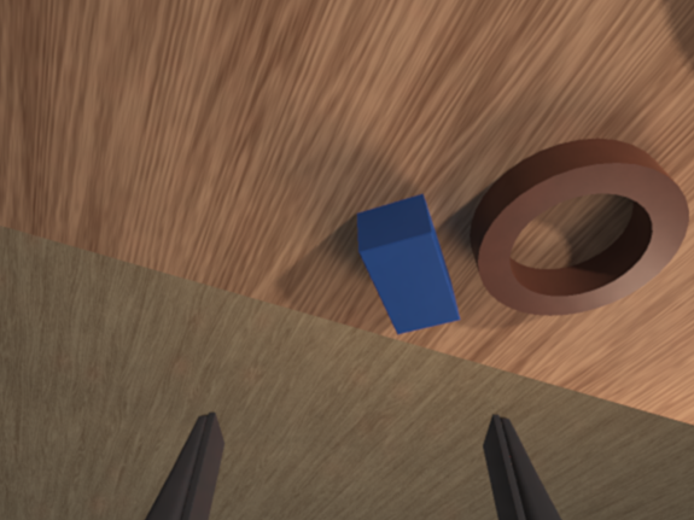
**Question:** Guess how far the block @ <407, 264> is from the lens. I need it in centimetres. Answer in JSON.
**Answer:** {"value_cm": 27.0}

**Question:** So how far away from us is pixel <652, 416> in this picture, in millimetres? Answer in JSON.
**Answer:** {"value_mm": 1881}

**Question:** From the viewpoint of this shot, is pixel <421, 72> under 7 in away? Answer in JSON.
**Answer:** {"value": false}

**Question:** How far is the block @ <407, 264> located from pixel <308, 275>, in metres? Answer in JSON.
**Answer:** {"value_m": 0.079}

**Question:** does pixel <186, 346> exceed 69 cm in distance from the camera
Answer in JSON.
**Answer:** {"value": true}

